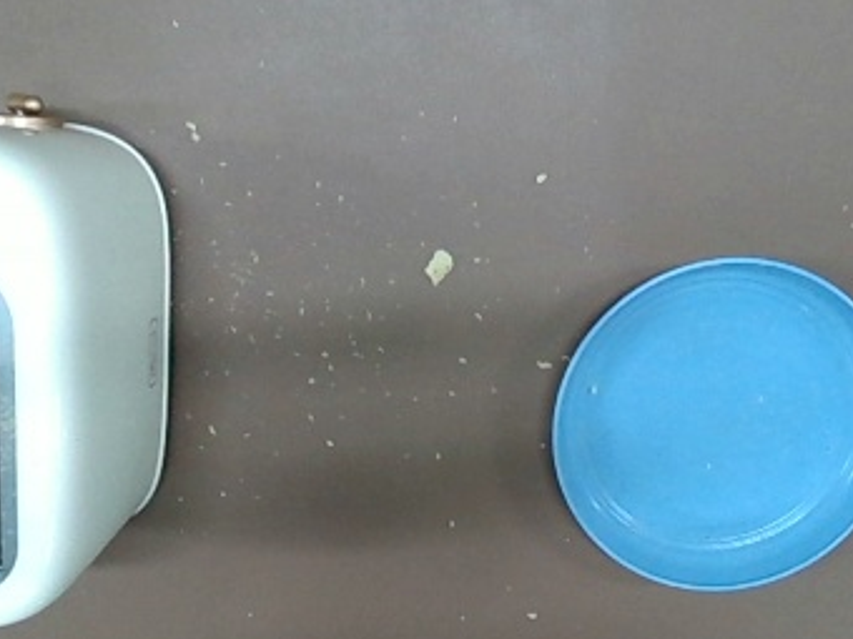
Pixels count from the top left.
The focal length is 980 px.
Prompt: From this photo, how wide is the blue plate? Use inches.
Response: The blue plate: about 7.8 inches.

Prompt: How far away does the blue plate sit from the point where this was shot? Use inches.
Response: About 22.4 inches from the camera.

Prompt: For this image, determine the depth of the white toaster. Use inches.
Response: Maybe 15.5 inches.

